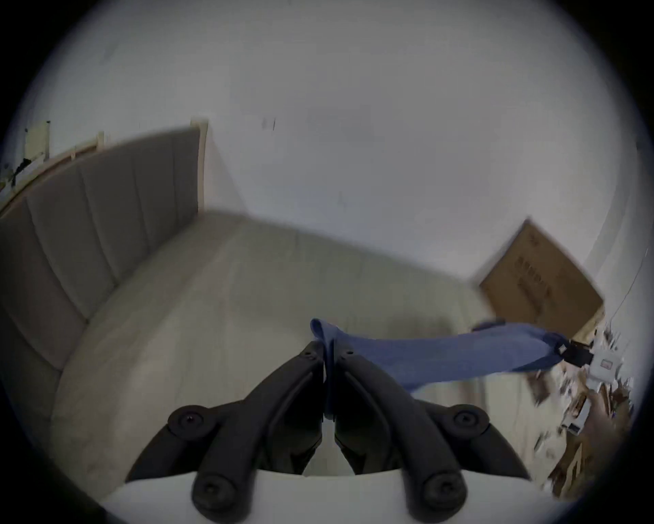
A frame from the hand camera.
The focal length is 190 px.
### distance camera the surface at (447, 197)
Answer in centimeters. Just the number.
64.9

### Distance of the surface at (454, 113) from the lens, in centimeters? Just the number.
44.3

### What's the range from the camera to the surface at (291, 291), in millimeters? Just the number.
492

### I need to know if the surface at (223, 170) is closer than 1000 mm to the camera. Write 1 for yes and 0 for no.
1

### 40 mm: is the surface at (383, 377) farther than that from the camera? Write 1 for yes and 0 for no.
1

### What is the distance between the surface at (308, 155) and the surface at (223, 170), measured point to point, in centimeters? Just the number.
34.9

